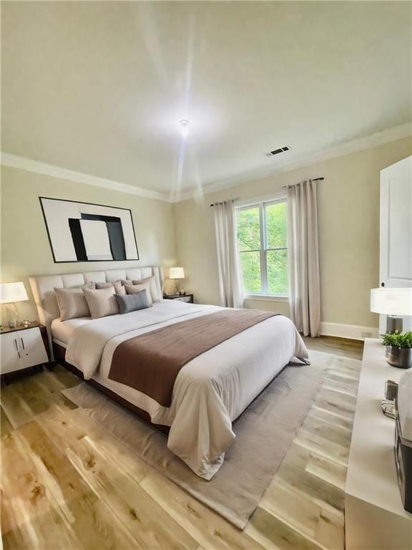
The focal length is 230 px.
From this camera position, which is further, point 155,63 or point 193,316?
point 193,316

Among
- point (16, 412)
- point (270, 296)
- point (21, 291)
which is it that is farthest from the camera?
point (270, 296)

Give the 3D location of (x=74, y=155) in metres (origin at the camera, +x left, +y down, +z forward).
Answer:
(1.75, -1.59, 3.02)

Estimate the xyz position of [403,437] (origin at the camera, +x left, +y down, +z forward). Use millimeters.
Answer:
(-680, 559, 783)

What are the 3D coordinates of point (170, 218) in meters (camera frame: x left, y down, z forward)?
(0.81, -1.30, 5.18)

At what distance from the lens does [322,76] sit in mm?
1875

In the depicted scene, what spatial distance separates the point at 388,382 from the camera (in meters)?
1.34

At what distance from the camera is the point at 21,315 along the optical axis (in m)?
3.05

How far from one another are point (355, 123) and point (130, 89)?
8.09ft

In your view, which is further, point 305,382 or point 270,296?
point 270,296

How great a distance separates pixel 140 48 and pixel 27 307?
323cm

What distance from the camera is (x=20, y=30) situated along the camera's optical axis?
1398 millimetres

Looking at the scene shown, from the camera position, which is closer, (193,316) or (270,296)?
(193,316)

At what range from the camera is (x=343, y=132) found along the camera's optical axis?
9.23ft

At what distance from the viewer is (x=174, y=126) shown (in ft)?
8.11

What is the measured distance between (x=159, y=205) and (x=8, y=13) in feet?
11.9

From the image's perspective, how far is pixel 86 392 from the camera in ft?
7.95

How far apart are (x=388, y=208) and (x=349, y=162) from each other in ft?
3.23

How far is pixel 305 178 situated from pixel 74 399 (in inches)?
166

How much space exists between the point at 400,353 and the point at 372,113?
2483 millimetres

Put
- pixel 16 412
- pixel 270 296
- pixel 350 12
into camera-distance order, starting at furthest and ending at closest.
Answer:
pixel 270 296 > pixel 16 412 > pixel 350 12

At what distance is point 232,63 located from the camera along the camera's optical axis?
169cm

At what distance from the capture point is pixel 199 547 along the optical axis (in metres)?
1.08
